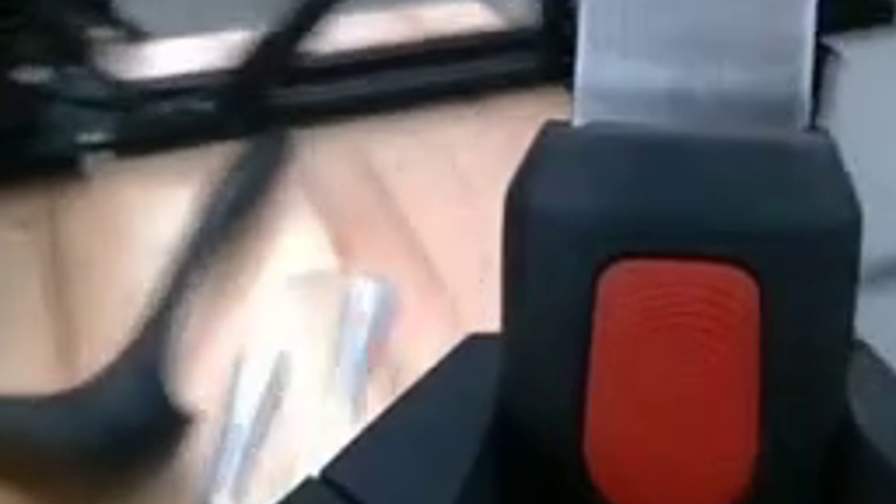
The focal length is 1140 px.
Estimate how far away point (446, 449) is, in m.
0.079
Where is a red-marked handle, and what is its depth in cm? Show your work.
Position in the image: (673, 379)
Edges: (586, 395), (761, 395)
Apparent span = 761 − 586 = 175 px
Real span ≈ 1.3 cm
Distance from the camera = focal length × real span ÷ apparent span = 1140 × 1.3 ÷ 175 = 8.5 cm
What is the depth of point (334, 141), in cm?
71.8
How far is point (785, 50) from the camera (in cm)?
8.7
